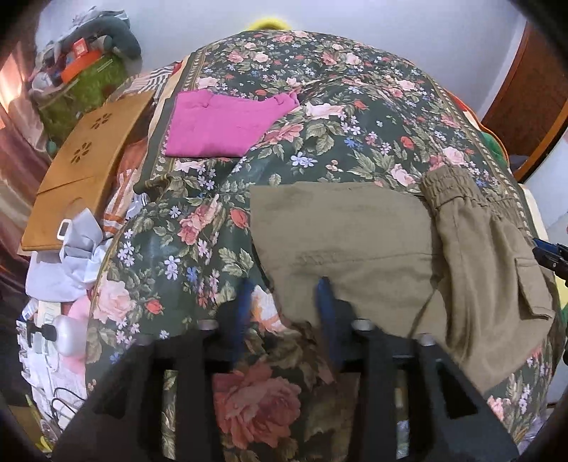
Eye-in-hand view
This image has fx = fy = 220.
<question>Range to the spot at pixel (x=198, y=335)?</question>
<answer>Approximately 7.0 centimetres</answer>
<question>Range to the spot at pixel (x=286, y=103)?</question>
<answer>Approximately 35.7 centimetres</answer>
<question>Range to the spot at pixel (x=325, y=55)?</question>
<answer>Approximately 47.3 centimetres</answer>
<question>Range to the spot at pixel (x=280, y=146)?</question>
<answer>Approximately 22.8 centimetres</answer>
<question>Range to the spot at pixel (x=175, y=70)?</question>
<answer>Approximately 46.8 centimetres</answer>
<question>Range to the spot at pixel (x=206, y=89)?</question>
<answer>Approximately 38.0 centimetres</answer>
